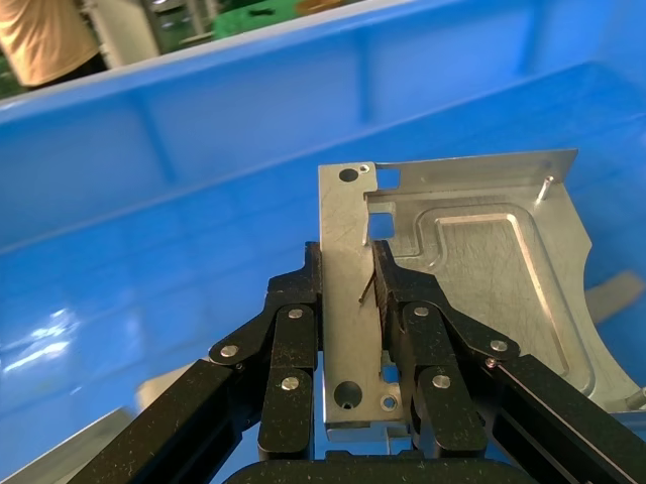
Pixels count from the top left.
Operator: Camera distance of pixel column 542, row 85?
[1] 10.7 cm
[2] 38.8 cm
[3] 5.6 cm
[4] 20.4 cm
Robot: 2
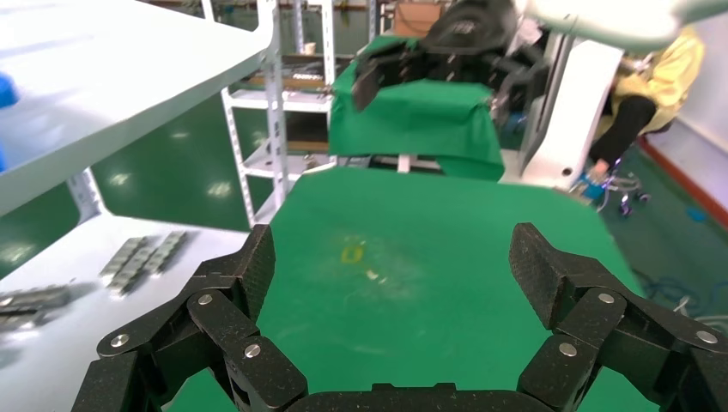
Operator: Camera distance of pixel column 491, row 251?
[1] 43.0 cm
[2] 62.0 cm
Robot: 2
